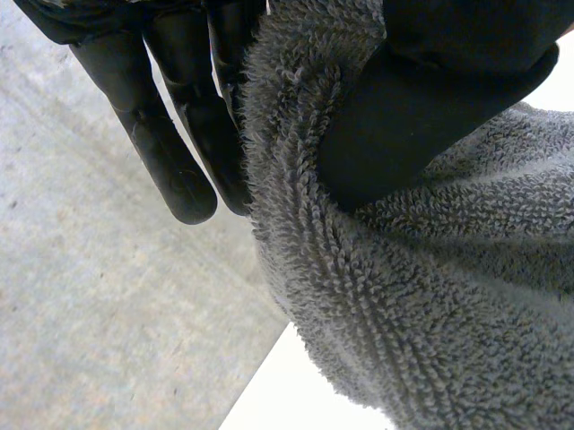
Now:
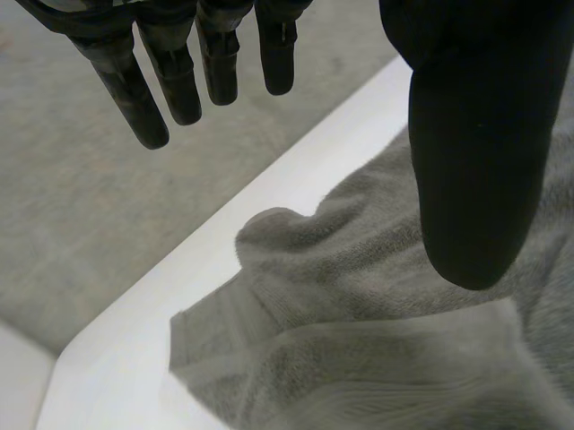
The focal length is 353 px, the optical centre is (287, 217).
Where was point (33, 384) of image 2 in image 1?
out of view
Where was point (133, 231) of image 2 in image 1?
out of view
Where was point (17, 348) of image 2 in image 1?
out of view
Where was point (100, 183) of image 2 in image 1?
[99, 415]
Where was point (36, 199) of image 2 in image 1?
out of view
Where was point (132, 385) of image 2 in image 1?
out of view
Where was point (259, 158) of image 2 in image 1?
[265, 334]
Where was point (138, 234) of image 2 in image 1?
out of view
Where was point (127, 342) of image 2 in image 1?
out of view
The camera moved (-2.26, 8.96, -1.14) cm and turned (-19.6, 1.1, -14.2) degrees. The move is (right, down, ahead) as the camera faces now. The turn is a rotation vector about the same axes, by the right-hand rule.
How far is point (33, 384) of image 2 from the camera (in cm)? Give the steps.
Same point in image 1: out of view, so can't triangulate
Depth: about 52.6 cm
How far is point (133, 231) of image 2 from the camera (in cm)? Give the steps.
Same point in image 1: out of view, so can't triangulate
Depth: about 64.1 cm
